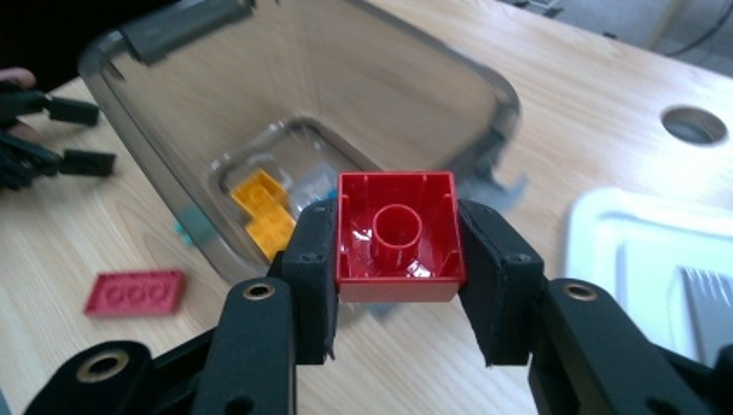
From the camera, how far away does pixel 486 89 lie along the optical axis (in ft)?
0.624

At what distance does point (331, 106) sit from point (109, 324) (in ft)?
0.813

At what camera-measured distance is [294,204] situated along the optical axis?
31.0cm

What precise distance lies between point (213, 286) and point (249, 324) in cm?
23.9

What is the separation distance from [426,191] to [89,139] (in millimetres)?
404

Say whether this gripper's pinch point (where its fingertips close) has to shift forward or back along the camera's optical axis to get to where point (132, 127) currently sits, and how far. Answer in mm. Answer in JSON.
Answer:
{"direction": "forward", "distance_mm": 76}

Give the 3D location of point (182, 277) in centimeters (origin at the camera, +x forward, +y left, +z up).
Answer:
(27.5, 13.5, -5.2)

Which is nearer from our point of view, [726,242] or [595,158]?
[726,242]

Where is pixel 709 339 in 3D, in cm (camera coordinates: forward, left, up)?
(22.1, -20.4, -7.9)

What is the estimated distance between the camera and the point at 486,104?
19.4 centimetres

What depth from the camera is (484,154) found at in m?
0.164

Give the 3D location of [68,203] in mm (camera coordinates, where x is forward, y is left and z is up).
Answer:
(331, 264, 3)

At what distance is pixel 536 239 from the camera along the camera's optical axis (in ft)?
0.915

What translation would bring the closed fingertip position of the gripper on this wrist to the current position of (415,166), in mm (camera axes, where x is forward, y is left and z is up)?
(194, -32, 39)

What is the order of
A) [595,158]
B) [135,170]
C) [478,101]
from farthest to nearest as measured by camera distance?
[135,170] → [595,158] → [478,101]

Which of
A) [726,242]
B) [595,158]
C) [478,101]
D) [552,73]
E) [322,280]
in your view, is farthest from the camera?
[552,73]

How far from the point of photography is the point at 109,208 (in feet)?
1.064

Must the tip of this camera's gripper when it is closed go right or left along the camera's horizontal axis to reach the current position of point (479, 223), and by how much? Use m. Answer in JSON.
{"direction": "right", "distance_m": 0.018}

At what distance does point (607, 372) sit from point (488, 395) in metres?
0.202

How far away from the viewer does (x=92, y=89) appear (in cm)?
21.1

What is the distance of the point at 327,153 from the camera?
340mm

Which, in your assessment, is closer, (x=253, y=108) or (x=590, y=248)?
(x=590, y=248)

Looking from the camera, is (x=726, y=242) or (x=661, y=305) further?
(x=726, y=242)

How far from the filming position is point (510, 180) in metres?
0.310

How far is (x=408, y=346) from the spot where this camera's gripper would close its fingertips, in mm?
157

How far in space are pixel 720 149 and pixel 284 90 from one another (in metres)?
0.379

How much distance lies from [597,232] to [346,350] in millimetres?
197
